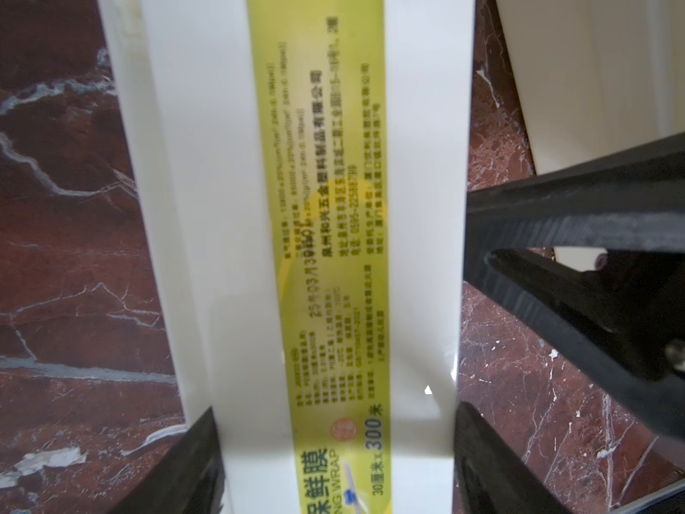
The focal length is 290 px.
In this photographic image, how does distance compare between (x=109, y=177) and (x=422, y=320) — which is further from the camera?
(x=109, y=177)

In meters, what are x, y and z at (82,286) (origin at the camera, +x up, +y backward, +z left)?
(-0.015, -0.151, 0.136)

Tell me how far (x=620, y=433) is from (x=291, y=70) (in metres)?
0.450

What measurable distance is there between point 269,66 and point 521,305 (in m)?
0.091

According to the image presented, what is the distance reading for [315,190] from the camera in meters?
0.070

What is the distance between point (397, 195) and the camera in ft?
0.236

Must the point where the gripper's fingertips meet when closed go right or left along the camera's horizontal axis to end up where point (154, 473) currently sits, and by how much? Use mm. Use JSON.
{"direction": "left", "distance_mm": 44}

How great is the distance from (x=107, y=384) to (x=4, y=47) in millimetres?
159

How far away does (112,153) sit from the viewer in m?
0.142

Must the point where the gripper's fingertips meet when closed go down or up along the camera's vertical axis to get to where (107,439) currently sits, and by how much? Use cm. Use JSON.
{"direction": "down", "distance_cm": 5.1}

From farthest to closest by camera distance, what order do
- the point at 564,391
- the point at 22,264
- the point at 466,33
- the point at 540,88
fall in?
the point at 564,391
the point at 540,88
the point at 22,264
the point at 466,33

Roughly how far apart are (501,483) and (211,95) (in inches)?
4.16

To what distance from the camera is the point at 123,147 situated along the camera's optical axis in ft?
0.468

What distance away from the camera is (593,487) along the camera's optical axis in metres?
0.317

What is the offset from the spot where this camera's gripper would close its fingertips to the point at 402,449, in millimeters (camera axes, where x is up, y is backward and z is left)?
(-4, 9, -18)

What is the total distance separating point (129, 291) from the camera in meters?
0.157

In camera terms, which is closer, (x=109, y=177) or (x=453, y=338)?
(x=453, y=338)

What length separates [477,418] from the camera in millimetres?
84

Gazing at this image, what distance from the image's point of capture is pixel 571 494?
1.012ft

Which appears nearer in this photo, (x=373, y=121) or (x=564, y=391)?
(x=373, y=121)

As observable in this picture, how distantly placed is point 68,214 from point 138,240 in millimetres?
32

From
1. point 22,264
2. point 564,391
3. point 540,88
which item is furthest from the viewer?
point 564,391

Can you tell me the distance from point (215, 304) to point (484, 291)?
79 mm

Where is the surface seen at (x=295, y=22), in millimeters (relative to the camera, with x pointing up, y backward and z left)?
(48, -62, 10)

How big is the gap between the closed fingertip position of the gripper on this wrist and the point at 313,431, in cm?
1.5

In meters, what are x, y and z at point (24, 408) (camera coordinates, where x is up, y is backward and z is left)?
(-0.077, -0.156, 0.172)

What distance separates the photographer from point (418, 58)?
2.59 inches
